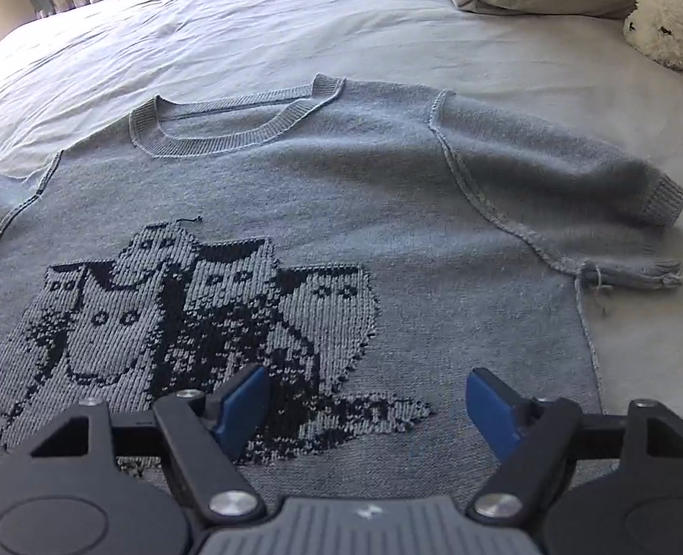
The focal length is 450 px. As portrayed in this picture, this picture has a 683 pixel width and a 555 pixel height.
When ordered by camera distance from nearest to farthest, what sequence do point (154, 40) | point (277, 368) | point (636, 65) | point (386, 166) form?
point (277, 368) < point (386, 166) < point (636, 65) < point (154, 40)

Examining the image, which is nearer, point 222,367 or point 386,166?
point 222,367

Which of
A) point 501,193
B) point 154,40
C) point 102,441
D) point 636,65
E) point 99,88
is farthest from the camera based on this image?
point 154,40

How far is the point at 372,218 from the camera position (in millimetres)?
261

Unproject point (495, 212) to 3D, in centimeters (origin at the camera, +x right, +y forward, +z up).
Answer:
(8.8, 24.6, 3.7)

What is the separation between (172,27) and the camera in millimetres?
648

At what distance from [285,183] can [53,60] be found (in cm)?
84.2

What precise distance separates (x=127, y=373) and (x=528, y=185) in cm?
24.3

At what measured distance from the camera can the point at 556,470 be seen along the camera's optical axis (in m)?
0.067

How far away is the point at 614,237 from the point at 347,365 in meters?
0.163

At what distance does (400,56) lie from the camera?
405mm

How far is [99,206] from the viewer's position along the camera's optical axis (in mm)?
318

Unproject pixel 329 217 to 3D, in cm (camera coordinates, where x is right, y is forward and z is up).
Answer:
(-0.7, 26.7, 3.5)

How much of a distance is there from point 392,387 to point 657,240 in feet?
0.583

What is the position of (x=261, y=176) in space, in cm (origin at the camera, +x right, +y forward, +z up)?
(-5.5, 30.1, 6.9)

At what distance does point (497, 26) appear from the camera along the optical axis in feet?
1.440

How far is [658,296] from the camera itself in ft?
0.640

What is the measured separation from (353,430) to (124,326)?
0.143 metres

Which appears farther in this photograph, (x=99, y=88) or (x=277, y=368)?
(x=99, y=88)

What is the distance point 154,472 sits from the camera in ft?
0.509

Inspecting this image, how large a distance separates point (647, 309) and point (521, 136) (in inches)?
5.28

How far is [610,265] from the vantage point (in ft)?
0.664

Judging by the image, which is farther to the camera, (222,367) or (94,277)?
(94,277)
